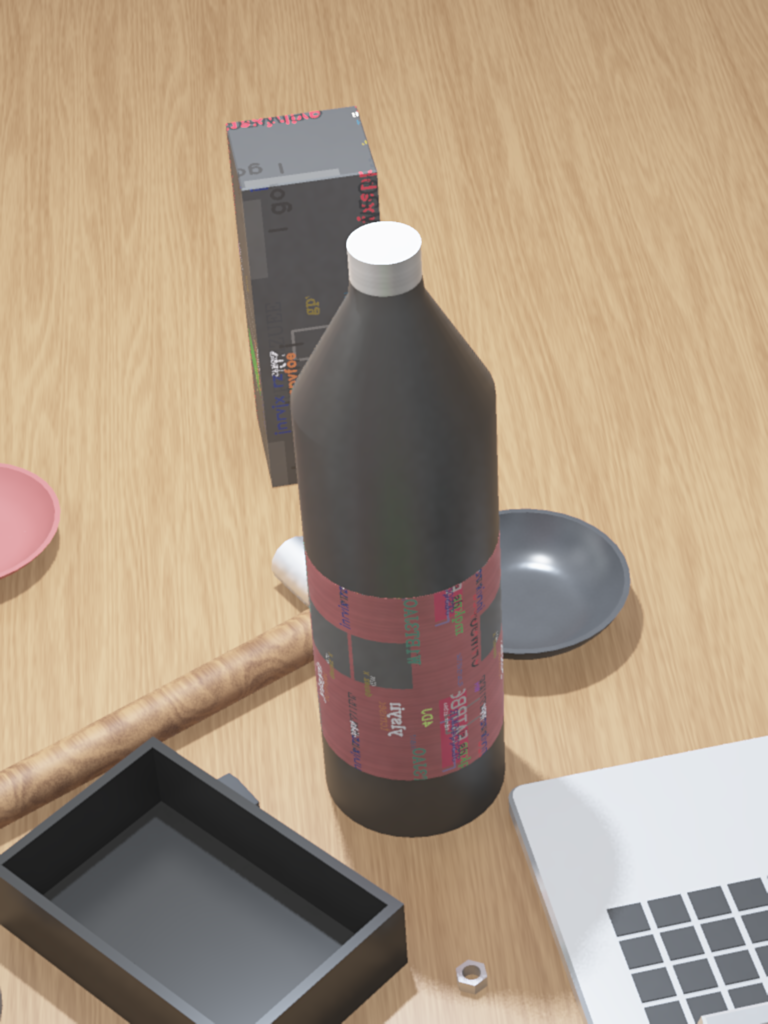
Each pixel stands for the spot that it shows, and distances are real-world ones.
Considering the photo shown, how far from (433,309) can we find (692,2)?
0.814 meters

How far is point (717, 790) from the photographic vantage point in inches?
45.54

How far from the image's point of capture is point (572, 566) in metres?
1.285

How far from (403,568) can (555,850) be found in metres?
0.174

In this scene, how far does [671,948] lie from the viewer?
1085 millimetres

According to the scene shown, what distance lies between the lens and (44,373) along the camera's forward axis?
1450mm

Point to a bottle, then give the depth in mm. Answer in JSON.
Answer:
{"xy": [402, 549], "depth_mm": 1040}

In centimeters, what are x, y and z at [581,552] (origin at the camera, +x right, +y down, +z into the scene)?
(10.4, 2.1, 128.4)

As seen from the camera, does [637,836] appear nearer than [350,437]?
No

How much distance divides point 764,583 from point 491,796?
21.0 cm

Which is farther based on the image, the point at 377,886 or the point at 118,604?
the point at 118,604

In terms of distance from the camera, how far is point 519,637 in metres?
1.254

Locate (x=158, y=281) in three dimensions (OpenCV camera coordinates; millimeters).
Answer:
(-140, -143, 1516)

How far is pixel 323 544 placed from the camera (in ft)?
3.470

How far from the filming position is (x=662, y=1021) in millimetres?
1056

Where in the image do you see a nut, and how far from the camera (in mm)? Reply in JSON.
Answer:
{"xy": [471, 970], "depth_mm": 1094}

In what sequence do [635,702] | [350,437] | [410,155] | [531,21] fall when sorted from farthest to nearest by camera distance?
1. [531,21]
2. [410,155]
3. [635,702]
4. [350,437]

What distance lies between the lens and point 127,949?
1.113 meters

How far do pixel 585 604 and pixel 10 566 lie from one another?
0.309m
